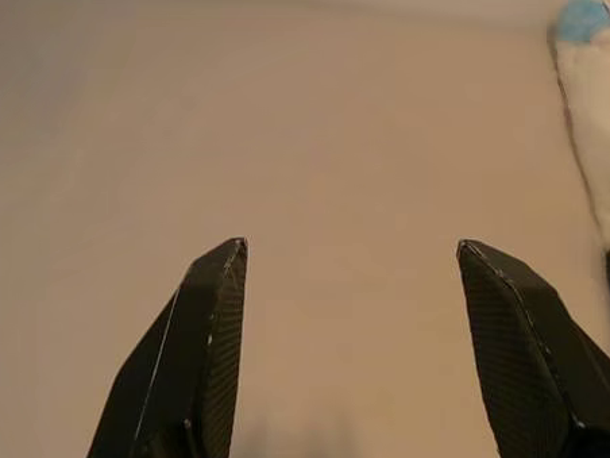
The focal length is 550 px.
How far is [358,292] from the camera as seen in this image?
0.48 m

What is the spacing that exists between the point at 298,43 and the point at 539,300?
0.75 m

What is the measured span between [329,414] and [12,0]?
901 millimetres

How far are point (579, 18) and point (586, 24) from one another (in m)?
0.02

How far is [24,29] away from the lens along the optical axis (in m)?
0.86

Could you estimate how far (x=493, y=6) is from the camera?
2.721 ft

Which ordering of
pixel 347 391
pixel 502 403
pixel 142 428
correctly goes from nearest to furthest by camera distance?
pixel 142 428 → pixel 502 403 → pixel 347 391

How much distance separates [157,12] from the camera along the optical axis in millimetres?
853

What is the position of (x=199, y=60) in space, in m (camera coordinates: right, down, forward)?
(-0.152, -0.240, 0.770)

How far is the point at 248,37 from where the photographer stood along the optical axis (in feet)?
2.60

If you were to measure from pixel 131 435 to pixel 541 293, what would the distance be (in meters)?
0.06

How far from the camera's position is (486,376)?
0.10 metres

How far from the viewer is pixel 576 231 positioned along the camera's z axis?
545 millimetres

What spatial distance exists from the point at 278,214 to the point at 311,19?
42.3 cm

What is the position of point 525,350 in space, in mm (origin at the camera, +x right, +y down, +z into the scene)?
(31, 17, 80)

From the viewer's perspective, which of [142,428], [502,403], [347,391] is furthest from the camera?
[347,391]

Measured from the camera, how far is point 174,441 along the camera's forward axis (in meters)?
0.07

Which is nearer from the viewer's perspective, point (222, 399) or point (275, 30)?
point (222, 399)

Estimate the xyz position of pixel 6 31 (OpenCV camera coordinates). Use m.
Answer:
(-0.478, -0.314, 0.858)

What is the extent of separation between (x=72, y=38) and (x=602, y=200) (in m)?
0.76

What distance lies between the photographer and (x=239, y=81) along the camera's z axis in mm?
739

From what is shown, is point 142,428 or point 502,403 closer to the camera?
point 142,428
